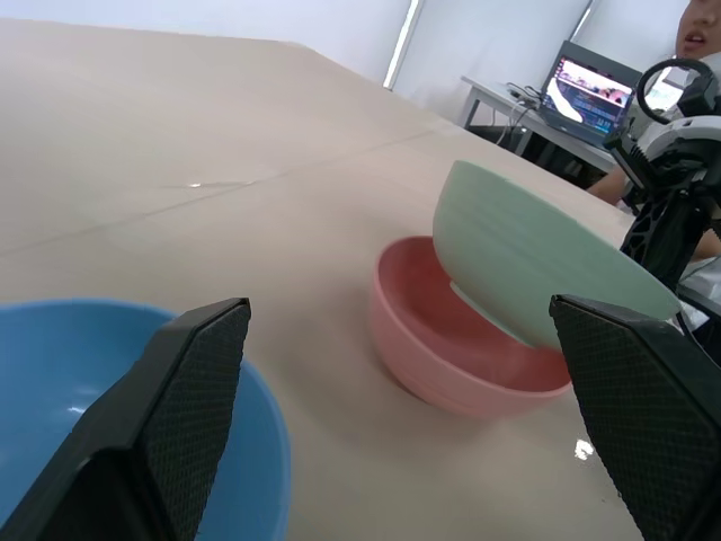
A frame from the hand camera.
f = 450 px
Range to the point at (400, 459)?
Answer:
0.219 metres
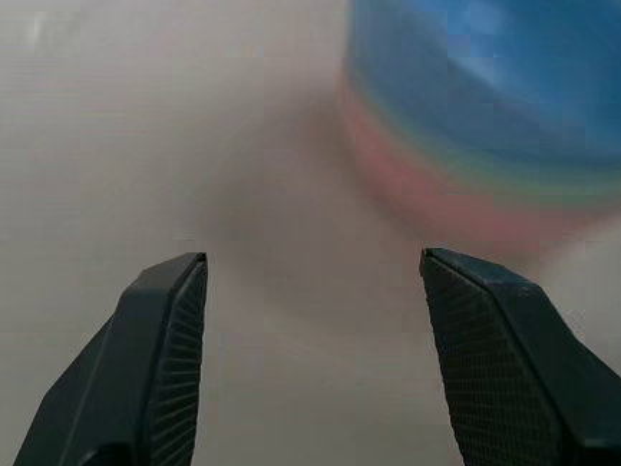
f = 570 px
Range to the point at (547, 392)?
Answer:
0.063 metres
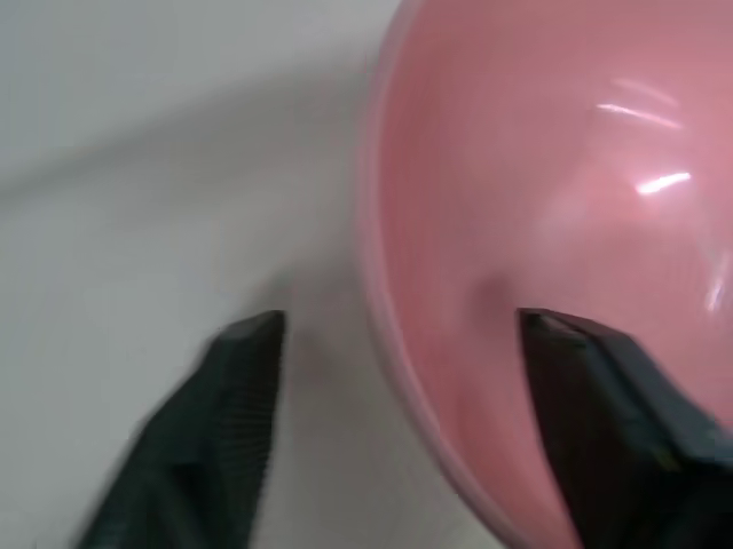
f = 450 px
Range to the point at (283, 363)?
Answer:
0.104 metres
